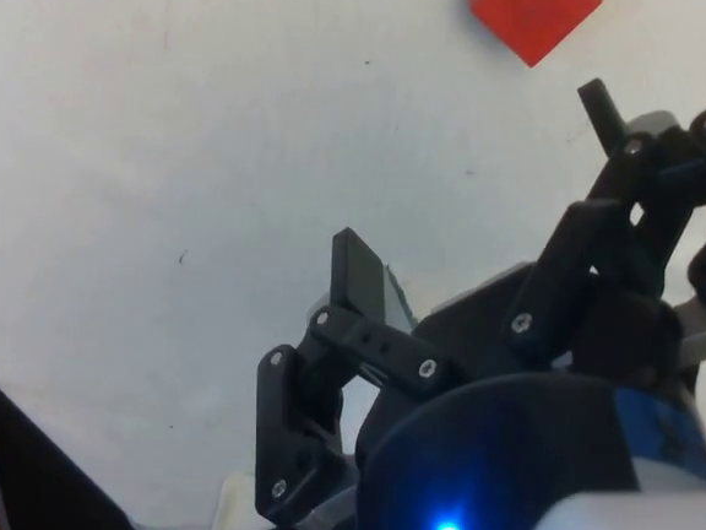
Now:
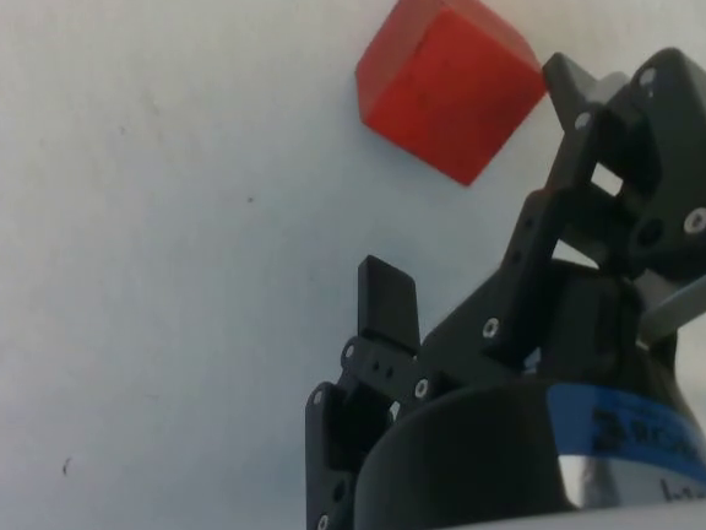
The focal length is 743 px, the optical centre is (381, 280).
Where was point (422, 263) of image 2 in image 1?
[480, 133]
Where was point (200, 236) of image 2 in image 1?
[325, 85]
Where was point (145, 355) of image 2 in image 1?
[263, 175]
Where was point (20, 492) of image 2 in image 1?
[142, 274]
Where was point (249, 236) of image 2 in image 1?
[360, 91]
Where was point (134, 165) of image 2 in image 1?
[291, 22]
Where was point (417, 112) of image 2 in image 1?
[508, 6]
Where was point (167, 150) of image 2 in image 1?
[317, 15]
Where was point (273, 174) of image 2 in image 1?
[388, 46]
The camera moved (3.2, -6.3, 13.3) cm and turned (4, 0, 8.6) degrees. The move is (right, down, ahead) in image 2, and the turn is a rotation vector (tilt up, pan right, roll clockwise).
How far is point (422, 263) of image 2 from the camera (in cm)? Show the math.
In image 1: (480, 133)
Lens distortion: small
Without the rotation = (480, 133) rotated by (-4, 0, -8.6) degrees = (460, 173)
Shift in y = 173 - 263 = -90 px
Pixels from centre = 173 - 280 = -107 px
Depth = (focal length * move down - pixels from centre * move ahead) / shift = (743 * (-6.3) - (-107) * 13.3) / (-90) = (-4680.9 - (-1423.1)) / (-90) = -3257.8 / (-90) = 36.2 cm
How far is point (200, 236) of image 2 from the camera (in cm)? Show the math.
In image 1: (325, 85)
Lens distortion: small
Without the rotation = (325, 85) rotated by (-4, 0, -8.6) degrees = (302, 150)
Shift in x = 302 - 200 = 102 px
Pixels from centre = 302 - 381 = -79 px
Depth = (focal length * move right - pixels from centre * move ahead) / shift = (743 * 3.2 - (-79) * 13.3) / 102 = (2377.6 - (-1050.7)) / 102 = 3428.3 / 102 = 33.6 cm
